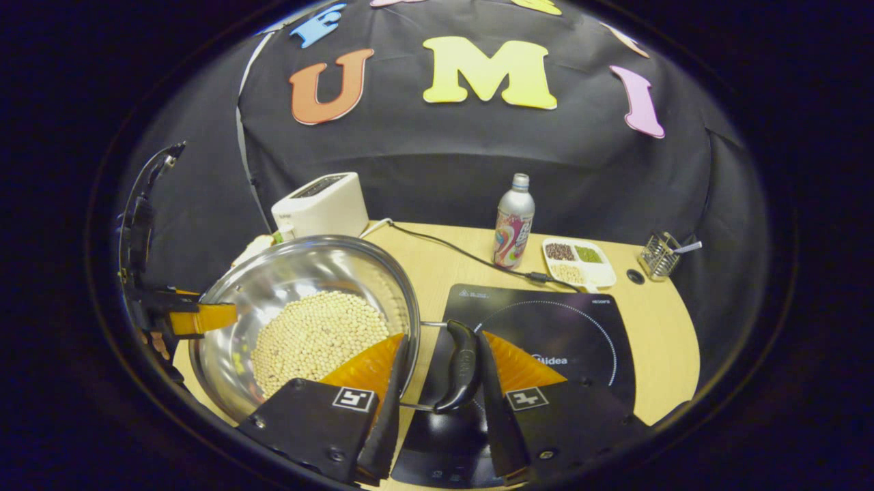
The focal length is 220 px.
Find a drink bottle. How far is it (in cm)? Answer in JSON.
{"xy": [513, 221], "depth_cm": 36.1}
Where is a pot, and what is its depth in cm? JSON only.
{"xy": [300, 273], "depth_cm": 23.9}
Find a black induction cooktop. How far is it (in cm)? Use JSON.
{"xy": [567, 327], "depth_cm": 24.7}
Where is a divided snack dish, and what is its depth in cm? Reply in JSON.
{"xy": [579, 262], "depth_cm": 40.3}
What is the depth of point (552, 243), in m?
0.470
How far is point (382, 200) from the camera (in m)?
0.672
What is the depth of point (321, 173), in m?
0.619
